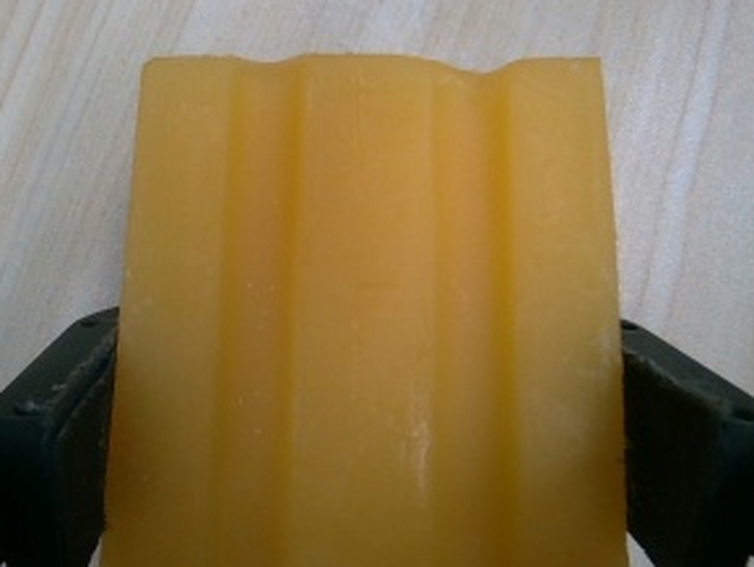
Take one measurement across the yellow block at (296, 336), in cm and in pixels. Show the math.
Real size ≈ 6.4 cm
Edges: (123, 336), (617, 336)
Size in the image = 617 - 123 = 494 px
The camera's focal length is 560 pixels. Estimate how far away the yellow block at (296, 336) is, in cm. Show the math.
Distance from the camera = focal length · real size / size in the image = 560 · 6.4 / 494 = 7.3 cm
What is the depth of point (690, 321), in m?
0.106
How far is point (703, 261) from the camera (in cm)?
10.8
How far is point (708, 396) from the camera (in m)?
0.066
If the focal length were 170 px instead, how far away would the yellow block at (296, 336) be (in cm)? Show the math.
Distance from the camera = focal length · real size / size in the image = 170 · 6.4 / 494 = 2.2 cm
